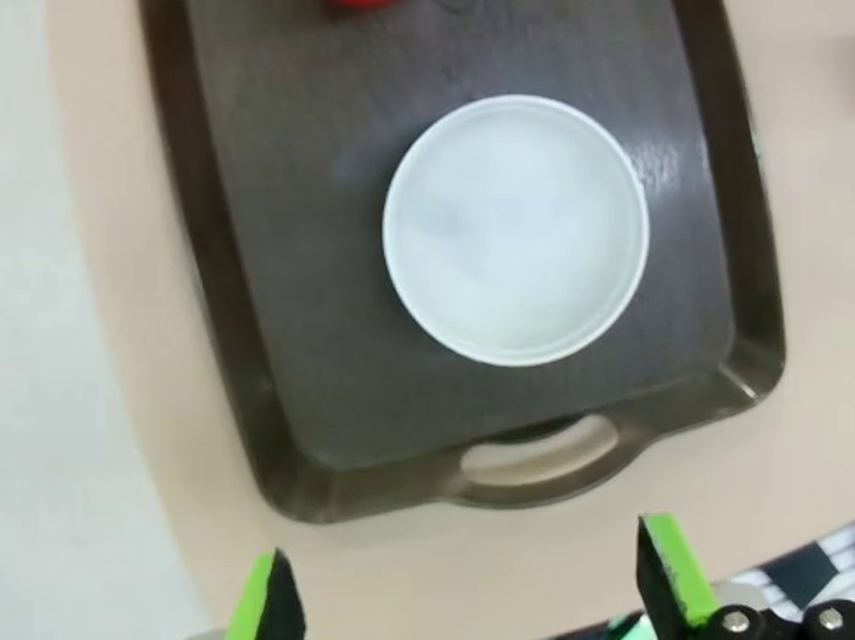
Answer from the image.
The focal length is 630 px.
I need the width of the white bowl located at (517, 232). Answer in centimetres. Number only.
11.9
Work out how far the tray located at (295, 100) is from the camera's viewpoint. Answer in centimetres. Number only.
30.6
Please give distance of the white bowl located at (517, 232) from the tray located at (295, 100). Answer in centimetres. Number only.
13.1
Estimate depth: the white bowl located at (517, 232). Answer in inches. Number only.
12.3
